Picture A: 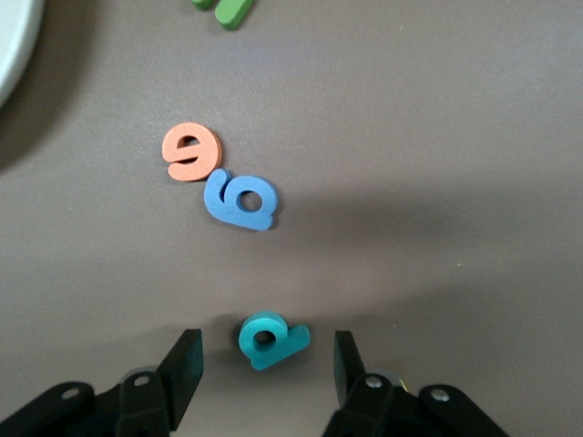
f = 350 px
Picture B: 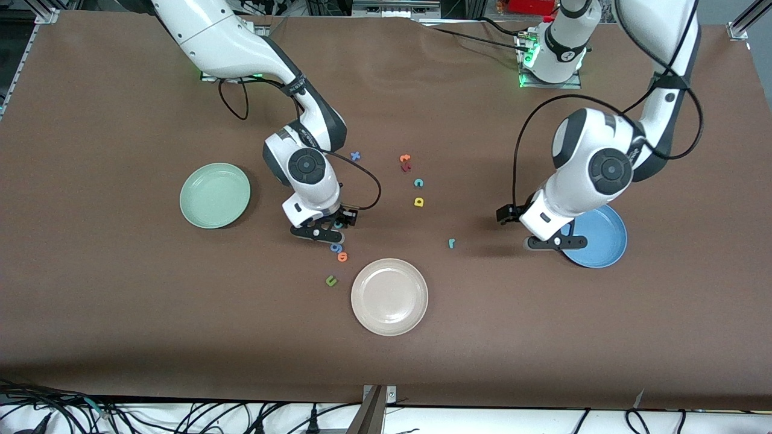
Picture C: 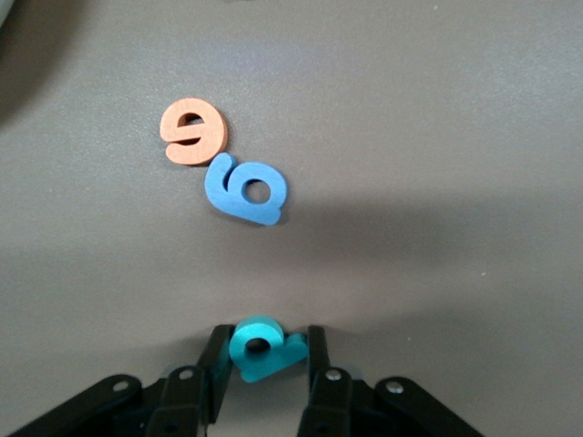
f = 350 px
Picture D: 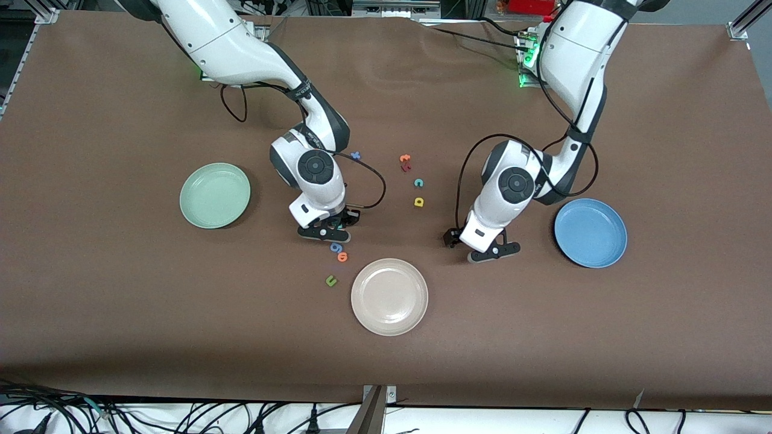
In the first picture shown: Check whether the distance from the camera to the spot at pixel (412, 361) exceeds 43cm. No.
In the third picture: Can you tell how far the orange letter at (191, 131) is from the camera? About 14.0cm.
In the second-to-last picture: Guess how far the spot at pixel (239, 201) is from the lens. About 14.3cm.
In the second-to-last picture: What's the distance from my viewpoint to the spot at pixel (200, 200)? About 15.0cm.
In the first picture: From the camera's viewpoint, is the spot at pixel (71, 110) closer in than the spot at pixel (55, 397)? No.
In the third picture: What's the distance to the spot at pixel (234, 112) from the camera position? About 14.7cm.
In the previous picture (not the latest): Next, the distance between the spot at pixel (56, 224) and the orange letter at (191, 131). About 7.3cm.
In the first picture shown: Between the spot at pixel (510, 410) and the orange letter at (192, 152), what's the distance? About 20.6cm.
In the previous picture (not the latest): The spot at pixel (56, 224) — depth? About 15.1cm.
